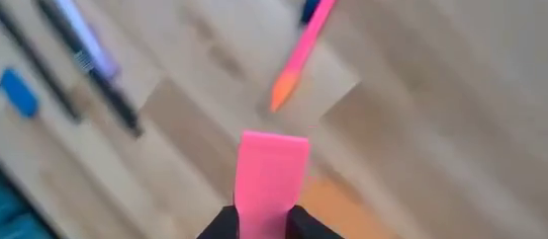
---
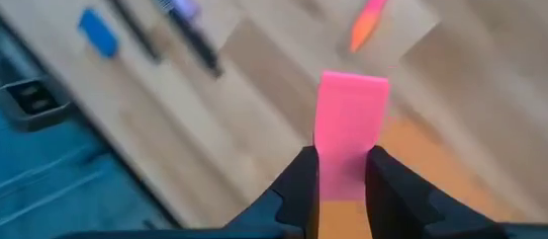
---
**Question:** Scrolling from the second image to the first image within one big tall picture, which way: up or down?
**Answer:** Up

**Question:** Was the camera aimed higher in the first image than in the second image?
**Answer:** Yes

